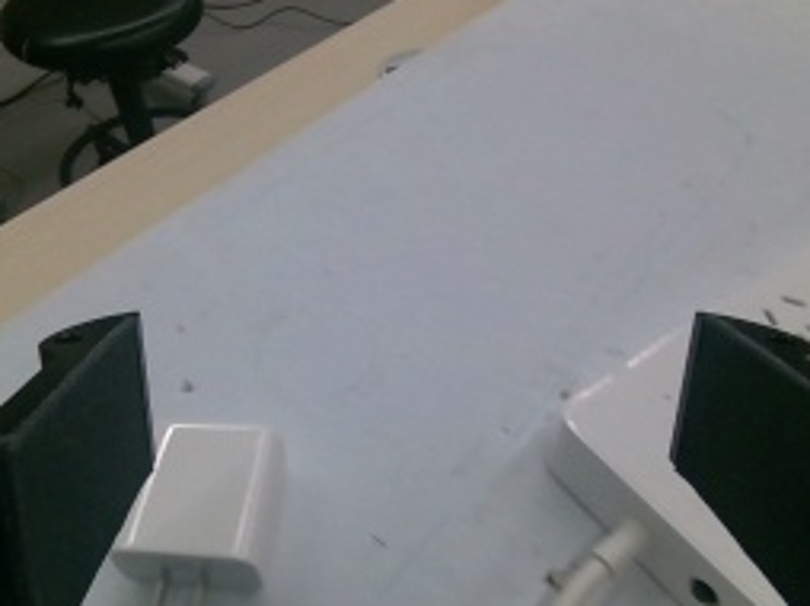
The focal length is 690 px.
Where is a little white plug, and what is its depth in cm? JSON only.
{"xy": [202, 502], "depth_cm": 22.4}
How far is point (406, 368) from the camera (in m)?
0.283
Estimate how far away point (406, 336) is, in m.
0.294
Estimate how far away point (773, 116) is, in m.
0.387
